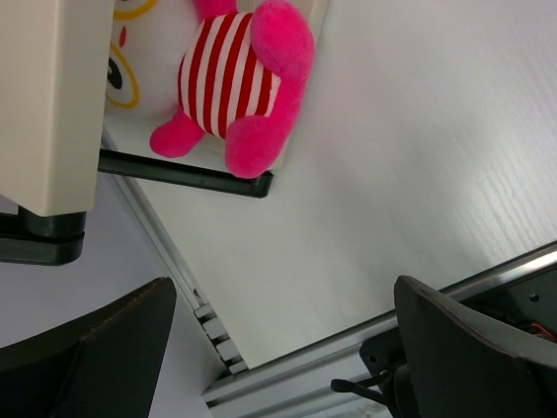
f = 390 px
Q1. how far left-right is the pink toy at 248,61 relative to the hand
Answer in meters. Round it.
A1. 0.02 m left to line up with the pink toy at 248,61.

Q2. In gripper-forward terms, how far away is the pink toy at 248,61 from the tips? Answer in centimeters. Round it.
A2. Approximately 16 cm.

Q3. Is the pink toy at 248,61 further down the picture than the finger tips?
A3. No.

